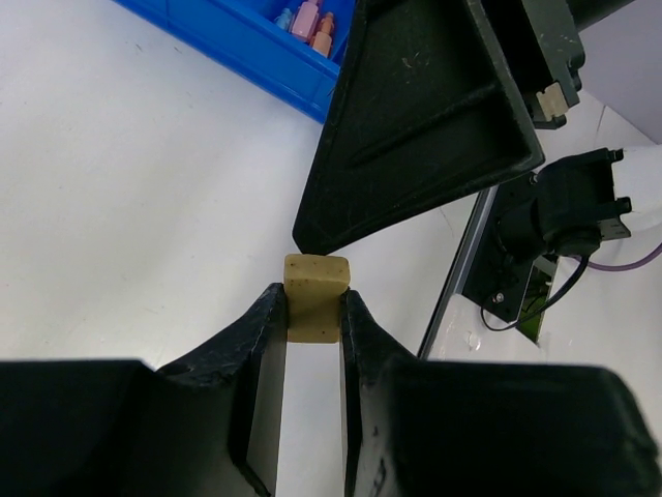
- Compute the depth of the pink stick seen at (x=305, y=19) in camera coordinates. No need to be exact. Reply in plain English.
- Approximately 46 centimeters.
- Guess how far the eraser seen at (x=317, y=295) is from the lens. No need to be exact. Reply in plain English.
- Looks like 14 centimeters.
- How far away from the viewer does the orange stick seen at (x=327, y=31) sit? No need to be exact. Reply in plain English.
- About 46 centimeters.
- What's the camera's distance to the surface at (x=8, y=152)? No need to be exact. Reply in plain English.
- Roughly 34 centimeters.
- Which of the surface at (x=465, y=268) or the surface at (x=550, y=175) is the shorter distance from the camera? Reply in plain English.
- That's the surface at (x=550, y=175).
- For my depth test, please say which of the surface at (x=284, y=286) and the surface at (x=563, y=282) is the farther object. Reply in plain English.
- It would be the surface at (x=563, y=282).
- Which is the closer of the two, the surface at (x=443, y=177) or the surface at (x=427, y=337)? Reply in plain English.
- The surface at (x=443, y=177), I think.
